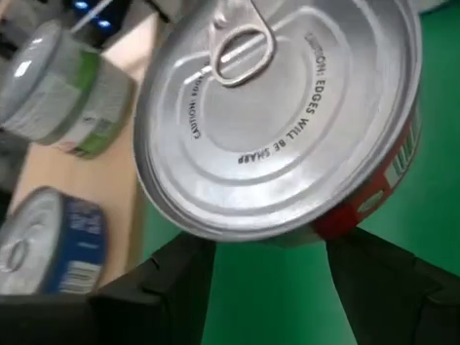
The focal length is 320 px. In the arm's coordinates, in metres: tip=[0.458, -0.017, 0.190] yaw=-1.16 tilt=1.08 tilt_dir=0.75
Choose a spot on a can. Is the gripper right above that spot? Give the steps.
Can: pixel (46, 258)
Where the gripper would land: (269, 233)
Offset right in the image ≈ -0.123 m
Offset up in the image ≈ 0.012 m, ignoring height (the point only appears below the landing spot because of the viewpoint)
Image right, in the arm's axes = (cos(yaw), sin(yaw)) = (cos(-1.16), sin(-1.16)) = (0.399, -0.917)
Image up, in the arm's axes = (-sin(yaw), cos(yaw)) = (0.917, 0.399)
Move = offset right × image right + offset up × image up = -0.123 × (0.399, -0.917) + 0.012 × (0.917, 0.399) = (-0.038, 0.118) m
Target = tip + move = (0.458, -0.017) + (-0.038, 0.118) = (0.420, 0.101) m
Distance to move = √((-0.038)² + 0.118²) = 0.124 m
Lined up (within 0.02 m)? 0.124 ≥ 0.02, so no
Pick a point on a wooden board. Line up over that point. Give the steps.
Wooden board: pixel (97, 179)
Where the gripper would land: (269, 233)
Offset right in the image ≈ -0.149 m
Offset up in the image ≈ 0.090 m
Image right, in the arm's axes = (cos(yaw), sin(yaw)) = (cos(-1.16), sin(-1.16)) = (0.399, -0.917)
Image up, in the arm's axes = (-sin(yaw), cos(yaw)) = (0.917, 0.399)
Move = offset right × image right + offset up × image up = -0.149 × (0.399, -0.917) + 0.090 × (0.917, 0.399) = (0.023, 0.173) m
Target = tip + move = (0.458, -0.017) + (0.023, 0.173) = (0.481, 0.156) m
Distance to move = √(0.023² + 0.173²) = 0.175 m
Lined up already (within 0.02 m)? 0.175 ≥ 0.02, so no
